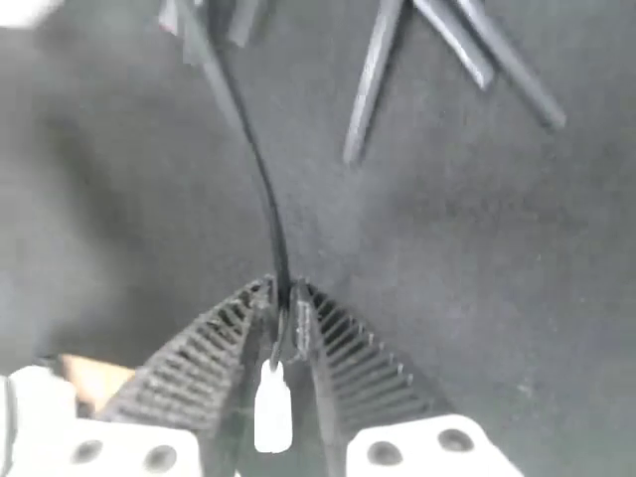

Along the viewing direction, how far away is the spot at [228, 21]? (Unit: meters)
0.149 meters
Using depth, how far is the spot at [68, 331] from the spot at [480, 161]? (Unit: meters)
0.190 meters
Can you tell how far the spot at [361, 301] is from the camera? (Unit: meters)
0.174 meters
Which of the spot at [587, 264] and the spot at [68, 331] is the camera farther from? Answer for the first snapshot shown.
the spot at [68, 331]
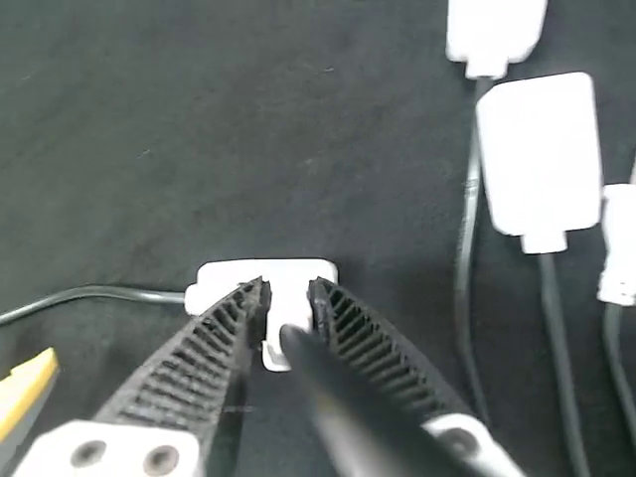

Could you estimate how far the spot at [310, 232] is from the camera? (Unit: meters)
0.178 meters
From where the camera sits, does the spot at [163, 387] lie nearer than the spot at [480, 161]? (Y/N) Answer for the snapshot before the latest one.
Y
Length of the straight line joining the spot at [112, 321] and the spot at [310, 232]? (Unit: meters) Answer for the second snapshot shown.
0.096 meters
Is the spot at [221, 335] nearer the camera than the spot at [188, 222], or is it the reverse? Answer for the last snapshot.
the spot at [221, 335]
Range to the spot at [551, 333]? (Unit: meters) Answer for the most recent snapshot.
0.155 meters
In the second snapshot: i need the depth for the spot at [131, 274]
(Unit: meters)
0.196 meters
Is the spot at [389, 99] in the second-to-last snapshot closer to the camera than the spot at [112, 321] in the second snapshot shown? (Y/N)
Y
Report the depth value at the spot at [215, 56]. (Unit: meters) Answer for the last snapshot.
0.194 meters
